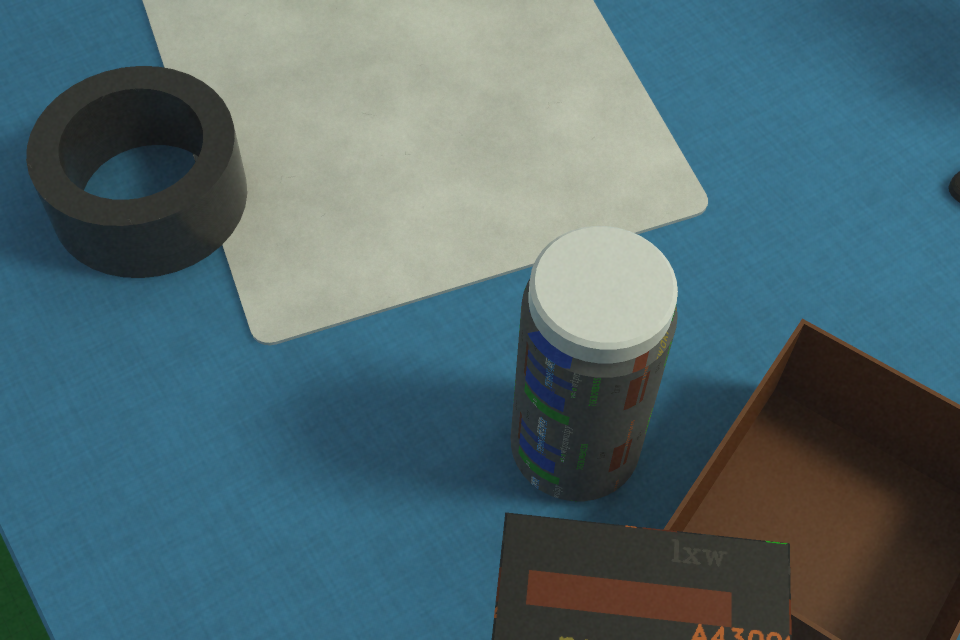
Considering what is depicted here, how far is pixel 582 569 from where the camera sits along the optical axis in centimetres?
41.5

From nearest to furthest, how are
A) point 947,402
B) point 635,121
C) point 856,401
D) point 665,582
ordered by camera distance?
point 665,582
point 947,402
point 856,401
point 635,121

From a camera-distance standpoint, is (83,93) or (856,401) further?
(83,93)

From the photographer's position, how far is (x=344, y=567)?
1.981 feet

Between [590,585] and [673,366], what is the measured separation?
0.269m

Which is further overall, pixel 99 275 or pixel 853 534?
pixel 99 275

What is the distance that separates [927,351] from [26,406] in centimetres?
47.1

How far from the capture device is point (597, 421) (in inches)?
21.45

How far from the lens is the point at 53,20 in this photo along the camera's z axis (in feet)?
2.585

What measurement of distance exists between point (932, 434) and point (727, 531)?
107 mm

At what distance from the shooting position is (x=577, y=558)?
417 mm

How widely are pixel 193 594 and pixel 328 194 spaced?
23.9 cm

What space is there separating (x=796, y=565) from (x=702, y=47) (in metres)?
0.338

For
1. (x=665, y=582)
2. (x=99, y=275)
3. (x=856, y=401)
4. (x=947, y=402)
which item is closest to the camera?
(x=665, y=582)

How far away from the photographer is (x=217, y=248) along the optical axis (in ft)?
2.283

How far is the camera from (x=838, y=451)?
0.637 m

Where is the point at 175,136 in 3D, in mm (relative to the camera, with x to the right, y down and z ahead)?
(-174, -105, 724)

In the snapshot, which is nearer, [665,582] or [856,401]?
[665,582]

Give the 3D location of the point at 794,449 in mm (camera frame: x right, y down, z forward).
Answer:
(158, 65, 637)

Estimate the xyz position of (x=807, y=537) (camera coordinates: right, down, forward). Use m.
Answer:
(0.158, 0.105, 0.612)

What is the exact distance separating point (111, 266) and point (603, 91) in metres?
0.304

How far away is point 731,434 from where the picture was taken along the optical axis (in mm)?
568

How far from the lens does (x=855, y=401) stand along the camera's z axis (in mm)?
621
